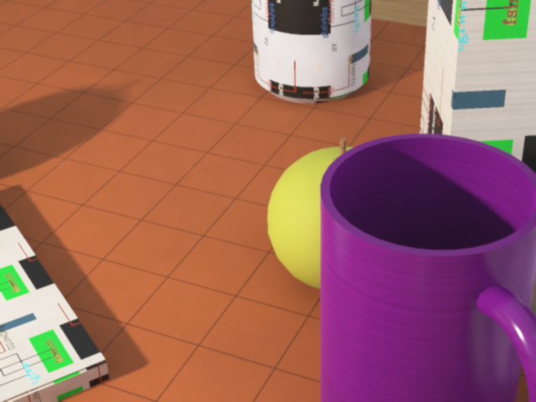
Query: How far away does pixel <214, 236> sit from the point where this was shot in cm? Round it.
Result: 46 centimetres.
Query: Camera distance of pixel <316, 69> in cm? Round it.
Result: 55 centimetres.
Query: Tell me which of pixel <382, 175> and pixel <441, 129> sits nearer to the lens.
Result: Pixel <382, 175>.
Query: Of pixel <425, 138> and pixel <445, 46>, which is a longer way from the camera?
Result: Pixel <445, 46>.
